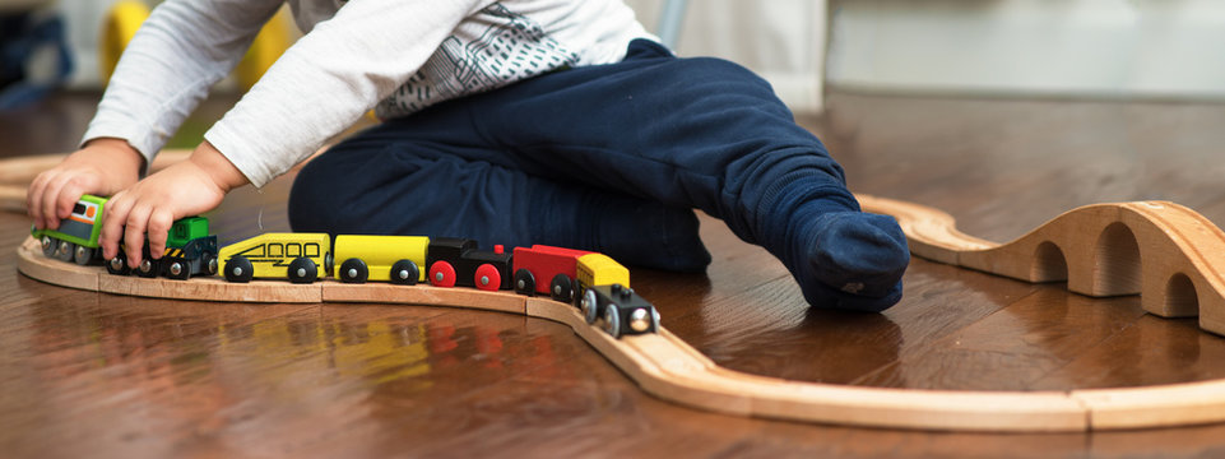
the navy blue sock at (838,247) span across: 0.2 feet
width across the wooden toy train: 0.1 feet
